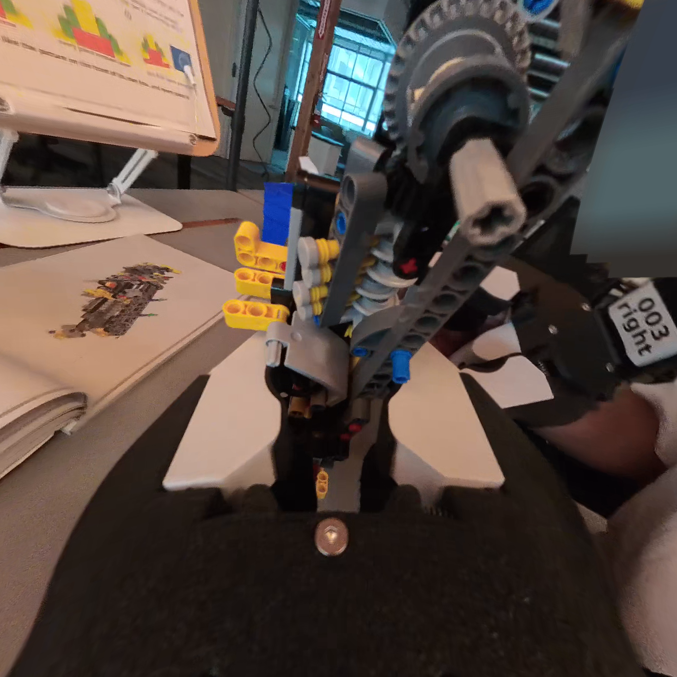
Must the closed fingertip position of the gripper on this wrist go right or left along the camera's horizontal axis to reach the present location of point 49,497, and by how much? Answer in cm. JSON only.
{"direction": "left", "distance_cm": 15.8}

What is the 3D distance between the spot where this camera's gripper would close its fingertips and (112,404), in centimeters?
18.4

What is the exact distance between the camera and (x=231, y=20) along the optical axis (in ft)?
12.303

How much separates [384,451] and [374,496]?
0.146 m

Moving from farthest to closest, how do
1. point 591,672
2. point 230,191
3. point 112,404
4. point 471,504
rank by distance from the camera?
1. point 230,191
2. point 112,404
3. point 471,504
4. point 591,672

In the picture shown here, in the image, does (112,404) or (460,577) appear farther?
(112,404)

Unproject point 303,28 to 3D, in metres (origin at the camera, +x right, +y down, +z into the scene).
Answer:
(-0.601, -5.373, 4.916)

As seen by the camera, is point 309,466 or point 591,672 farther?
point 309,466

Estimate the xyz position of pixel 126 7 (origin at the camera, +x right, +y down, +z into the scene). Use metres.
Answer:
(-0.234, -0.364, 0.313)

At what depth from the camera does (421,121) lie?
60 millimetres

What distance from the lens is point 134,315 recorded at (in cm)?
28.0

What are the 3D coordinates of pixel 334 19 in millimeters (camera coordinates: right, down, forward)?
(-45, -3852, 3434)

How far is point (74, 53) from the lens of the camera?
28.0 cm

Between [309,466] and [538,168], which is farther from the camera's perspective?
[309,466]

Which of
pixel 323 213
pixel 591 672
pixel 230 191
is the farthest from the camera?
pixel 230 191

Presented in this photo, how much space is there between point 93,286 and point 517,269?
385 mm

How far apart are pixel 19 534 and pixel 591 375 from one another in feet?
1.016

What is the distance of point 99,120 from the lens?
0.293 metres

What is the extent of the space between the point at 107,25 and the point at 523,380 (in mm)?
513

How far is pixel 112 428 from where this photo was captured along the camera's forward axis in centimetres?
19.3

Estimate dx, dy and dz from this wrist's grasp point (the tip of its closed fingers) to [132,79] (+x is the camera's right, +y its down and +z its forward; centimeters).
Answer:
(-23.6, -28.3, 17.4)

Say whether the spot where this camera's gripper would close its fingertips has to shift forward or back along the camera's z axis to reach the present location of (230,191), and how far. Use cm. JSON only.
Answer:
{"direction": "forward", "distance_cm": 59.3}

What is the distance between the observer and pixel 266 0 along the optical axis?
13.228 feet

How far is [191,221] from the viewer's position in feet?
1.675

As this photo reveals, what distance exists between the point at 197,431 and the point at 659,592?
0.315 metres

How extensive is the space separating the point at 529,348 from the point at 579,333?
3.2cm

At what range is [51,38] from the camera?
0.265 metres
